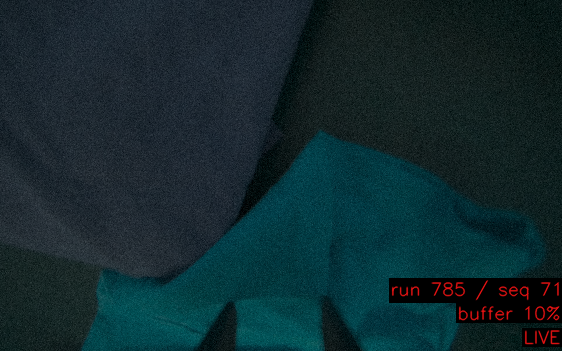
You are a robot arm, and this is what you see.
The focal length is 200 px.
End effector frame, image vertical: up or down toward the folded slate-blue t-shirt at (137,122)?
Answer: Should be up.
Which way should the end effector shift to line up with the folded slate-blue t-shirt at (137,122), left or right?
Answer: Confirmed: left.
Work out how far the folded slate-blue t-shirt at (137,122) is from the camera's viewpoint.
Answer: Looks like 0.070 m.
